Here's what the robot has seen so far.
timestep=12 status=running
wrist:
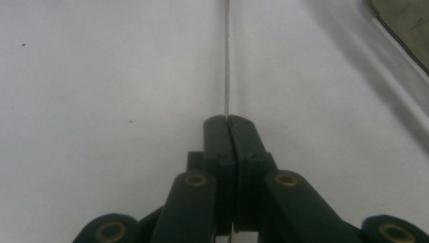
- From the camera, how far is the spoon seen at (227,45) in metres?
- 0.129 m.
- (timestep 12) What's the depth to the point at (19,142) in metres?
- 0.121 m.
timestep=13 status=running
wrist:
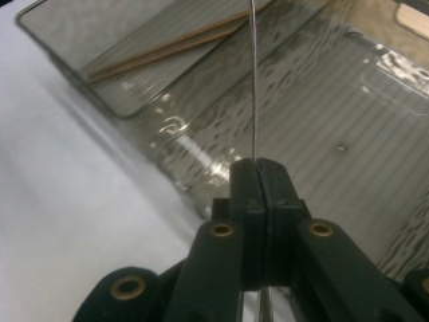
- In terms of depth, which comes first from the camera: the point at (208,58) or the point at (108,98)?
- The point at (208,58).
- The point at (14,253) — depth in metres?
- 0.243 m.
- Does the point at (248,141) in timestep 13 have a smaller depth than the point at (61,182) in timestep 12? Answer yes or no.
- No.
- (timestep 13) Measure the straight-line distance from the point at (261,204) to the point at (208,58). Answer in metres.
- 0.160 m.
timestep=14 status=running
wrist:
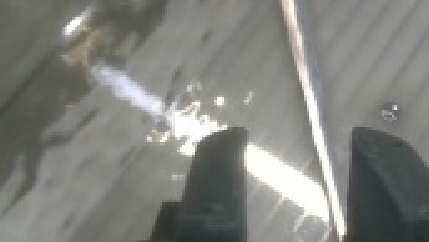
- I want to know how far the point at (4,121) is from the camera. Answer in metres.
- 0.149 m.
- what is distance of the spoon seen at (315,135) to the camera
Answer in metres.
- 0.208 m.
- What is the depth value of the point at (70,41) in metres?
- 0.158 m.
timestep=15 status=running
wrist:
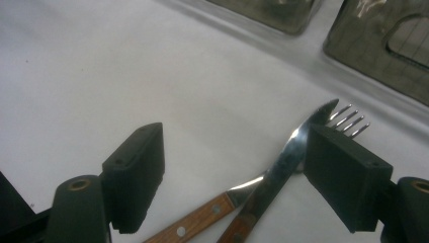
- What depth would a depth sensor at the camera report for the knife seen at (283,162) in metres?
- 0.151 m.
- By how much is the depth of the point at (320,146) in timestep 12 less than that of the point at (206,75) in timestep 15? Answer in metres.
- 0.070 m.
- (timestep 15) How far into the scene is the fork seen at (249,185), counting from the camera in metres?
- 0.157 m.
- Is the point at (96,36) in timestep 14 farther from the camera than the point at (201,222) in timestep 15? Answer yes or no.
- Yes.
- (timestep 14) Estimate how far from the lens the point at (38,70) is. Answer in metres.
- 0.152 m.
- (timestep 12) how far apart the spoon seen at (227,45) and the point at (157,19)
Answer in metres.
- 0.038 m.
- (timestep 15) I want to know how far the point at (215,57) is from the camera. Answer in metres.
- 0.197 m.
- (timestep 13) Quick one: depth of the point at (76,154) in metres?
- 0.276 m.
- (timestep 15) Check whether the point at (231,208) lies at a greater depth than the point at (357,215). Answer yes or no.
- Yes.
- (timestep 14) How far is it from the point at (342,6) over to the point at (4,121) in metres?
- 0.145 m.
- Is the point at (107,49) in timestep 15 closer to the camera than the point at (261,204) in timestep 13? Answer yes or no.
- No.
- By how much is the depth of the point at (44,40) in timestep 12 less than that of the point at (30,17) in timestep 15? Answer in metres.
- 0.120 m.
